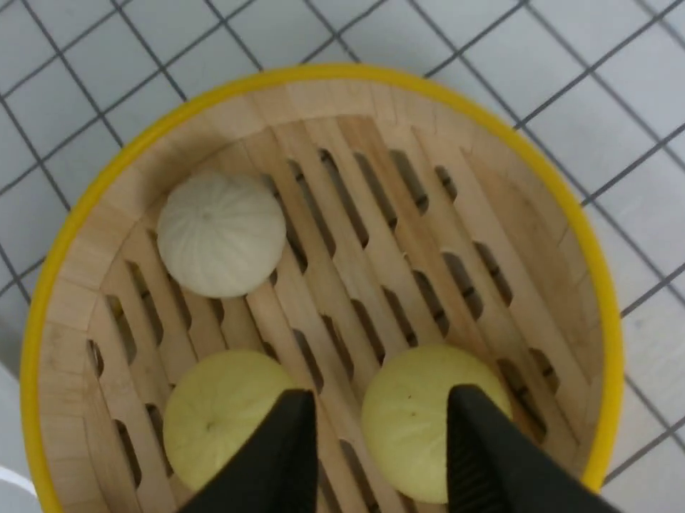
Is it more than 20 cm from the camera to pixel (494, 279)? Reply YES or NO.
YES

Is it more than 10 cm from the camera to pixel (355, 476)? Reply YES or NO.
YES

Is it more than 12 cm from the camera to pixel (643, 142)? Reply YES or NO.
YES

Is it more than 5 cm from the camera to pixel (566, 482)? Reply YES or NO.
YES

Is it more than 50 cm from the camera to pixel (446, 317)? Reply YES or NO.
NO

